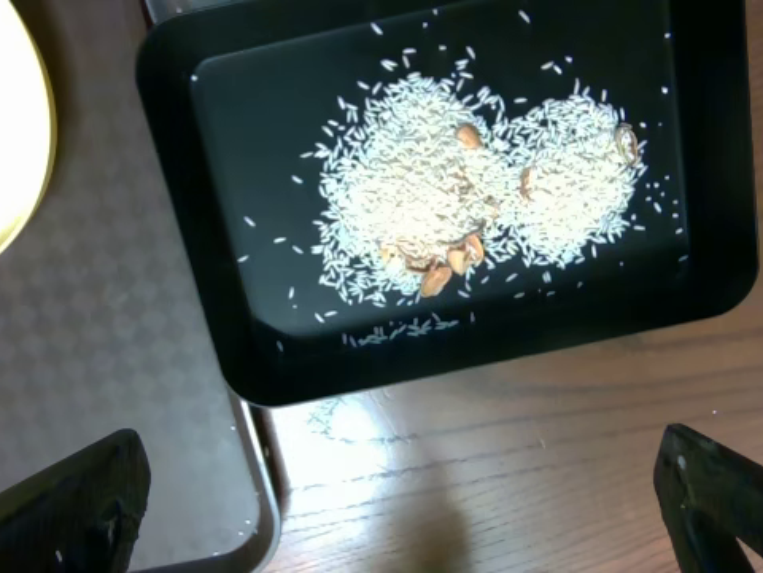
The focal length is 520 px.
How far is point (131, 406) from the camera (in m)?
0.30
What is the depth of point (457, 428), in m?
0.31
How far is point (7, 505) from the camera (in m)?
0.07
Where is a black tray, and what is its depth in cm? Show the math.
Location: (277, 54)
Opposite edges: (178, 220), (747, 106)
Size in the image = √((747 − 178)² + (220 − 106)²) = 580 px
Physical size ≈ 28.0 cm
Distance from the camera = focal length × physical size ÷ size in the image = 520 × 28.0 ÷ 580 = 25.1 cm
